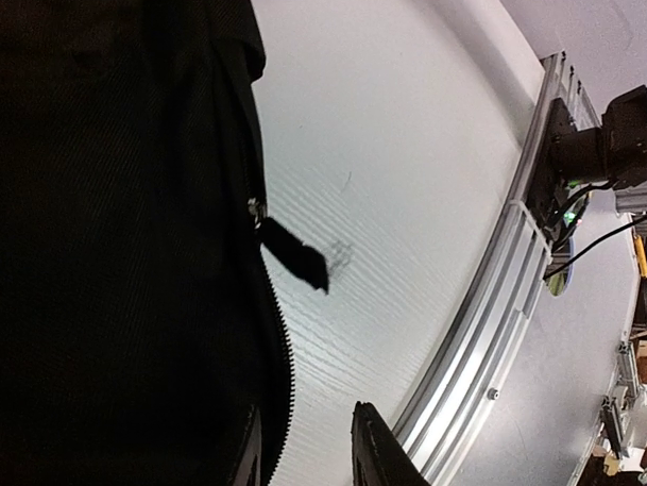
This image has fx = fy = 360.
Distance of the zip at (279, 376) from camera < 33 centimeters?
yes
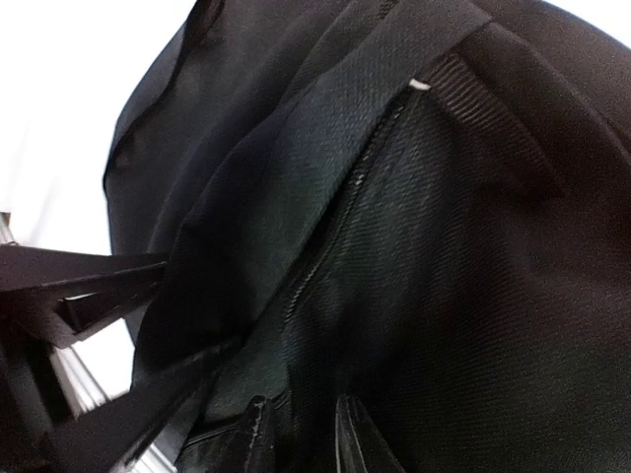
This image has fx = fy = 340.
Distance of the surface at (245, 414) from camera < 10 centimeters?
yes
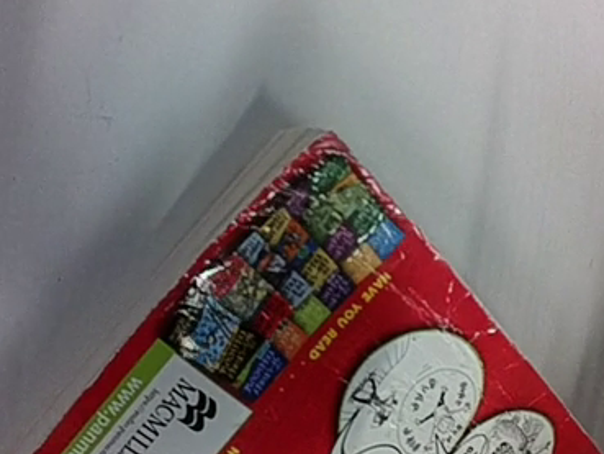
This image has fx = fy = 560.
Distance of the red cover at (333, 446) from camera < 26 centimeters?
yes
